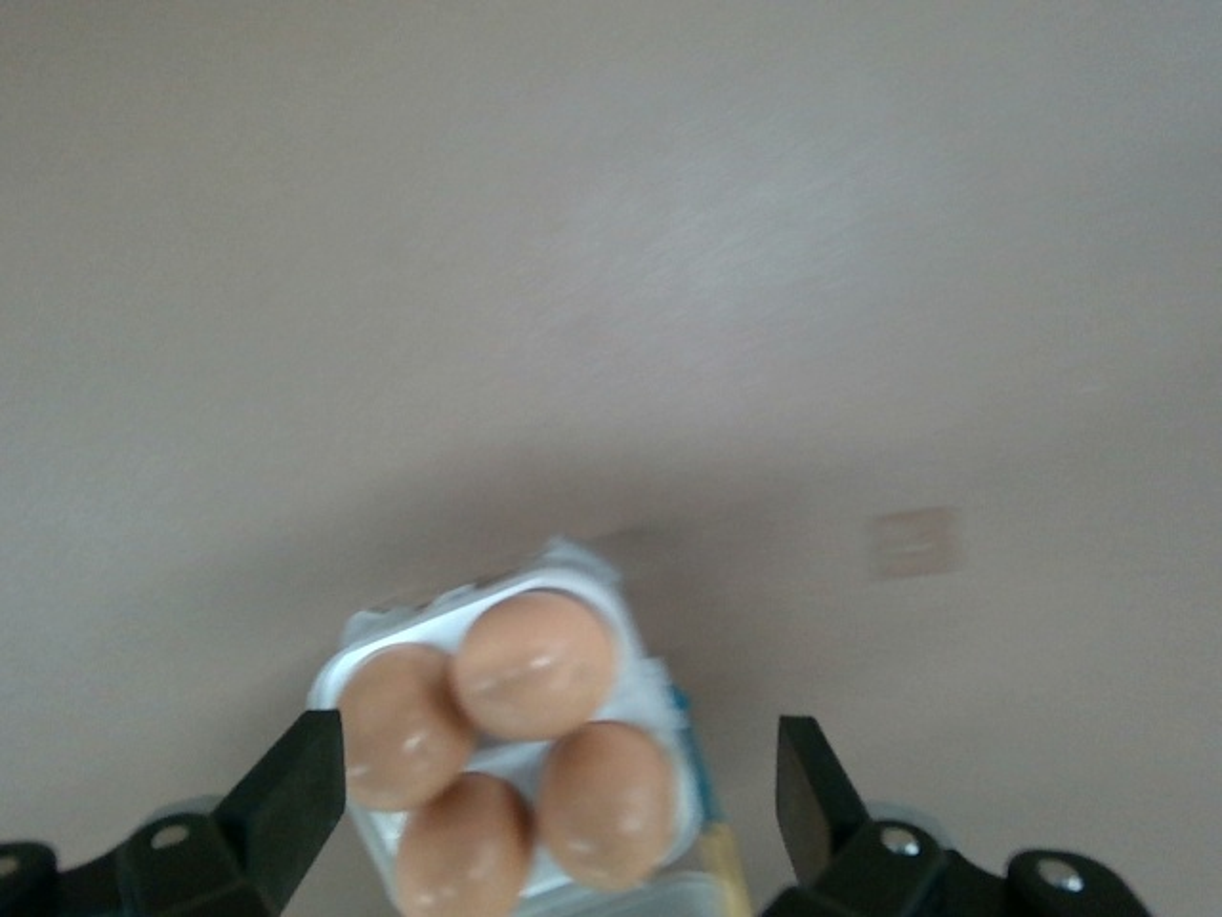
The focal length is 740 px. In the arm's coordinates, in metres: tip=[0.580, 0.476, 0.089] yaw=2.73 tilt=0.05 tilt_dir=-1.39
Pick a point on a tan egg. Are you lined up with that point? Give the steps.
Tan egg: at (608, 791)
Spot straight below the gripper: (578, 667)
Error right in the image ≈ 0.008 m
Error up in the image ≈ -0.033 m
Image right, in the arm's axes = (cos(yaw), sin(yaw)) = (cos(2.73), sin(2.73)) = (-0.916, 0.400)
Image up, in the arm's axes = (-sin(yaw), cos(yaw)) = (-0.400, -0.916)
Move = error right × image right + error up × image up = 0.008 × (-0.916, 0.400) + (-0.033) × (-0.400, -0.916) = (0.006, 0.033) m
New position = tip + move = (0.580, 0.476) + (0.006, 0.033) = (0.586, 0.509) m
Length of the move = √(0.006² + 0.033²) = 0.034 m
Lined up (within 0.02 m)? 0.034 ≥ 0.02, so no
